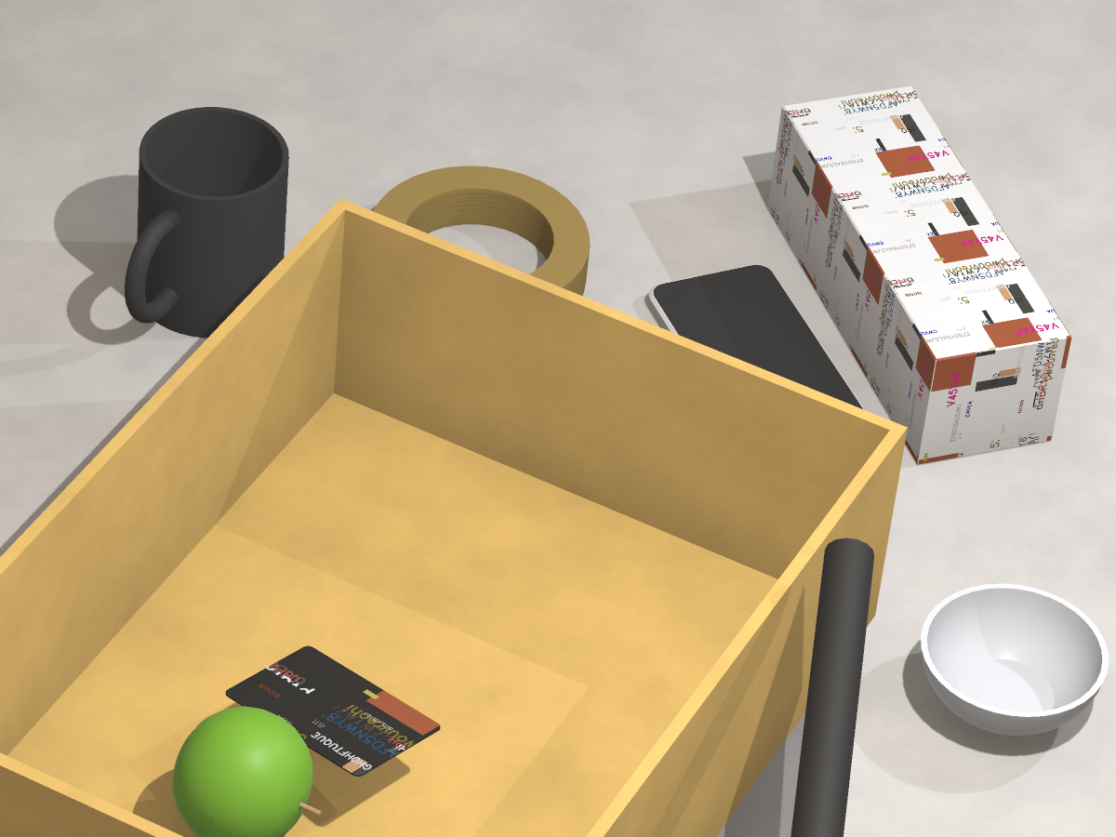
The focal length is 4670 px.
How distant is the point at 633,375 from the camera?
7.196ft

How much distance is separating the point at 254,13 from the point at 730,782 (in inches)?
24.97

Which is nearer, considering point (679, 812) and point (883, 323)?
point (679, 812)

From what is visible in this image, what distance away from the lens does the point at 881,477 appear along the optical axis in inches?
83.75

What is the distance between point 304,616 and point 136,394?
0.18 m

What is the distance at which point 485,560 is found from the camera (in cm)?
221.9

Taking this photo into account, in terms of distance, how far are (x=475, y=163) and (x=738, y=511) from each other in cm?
32.4

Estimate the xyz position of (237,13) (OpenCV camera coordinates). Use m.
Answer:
(-0.174, -0.220, 2.530)

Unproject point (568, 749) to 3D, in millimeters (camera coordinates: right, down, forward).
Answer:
(5, 151, 2130)

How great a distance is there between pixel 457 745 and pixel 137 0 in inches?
22.91

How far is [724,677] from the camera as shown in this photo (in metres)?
2.01

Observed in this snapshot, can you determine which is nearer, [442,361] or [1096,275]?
[442,361]

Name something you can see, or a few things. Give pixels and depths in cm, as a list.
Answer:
- mug (205, 217): 227.7 cm
- bowl (1013, 657): 219.6 cm

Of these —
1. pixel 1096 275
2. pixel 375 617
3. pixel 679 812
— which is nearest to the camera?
pixel 679 812

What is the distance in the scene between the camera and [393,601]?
7.197 ft

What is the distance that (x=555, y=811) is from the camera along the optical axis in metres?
2.10

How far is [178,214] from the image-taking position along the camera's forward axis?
2280 millimetres

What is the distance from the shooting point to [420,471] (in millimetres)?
2263
